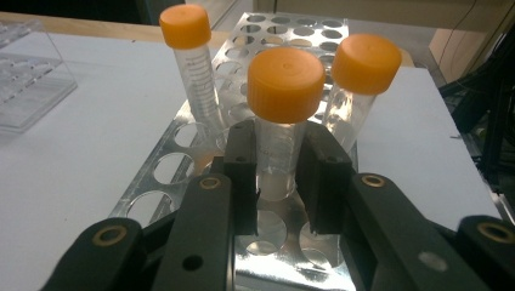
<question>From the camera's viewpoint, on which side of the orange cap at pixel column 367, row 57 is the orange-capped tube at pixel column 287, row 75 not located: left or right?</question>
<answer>right</answer>
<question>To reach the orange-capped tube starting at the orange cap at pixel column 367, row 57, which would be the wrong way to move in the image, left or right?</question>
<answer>right</answer>
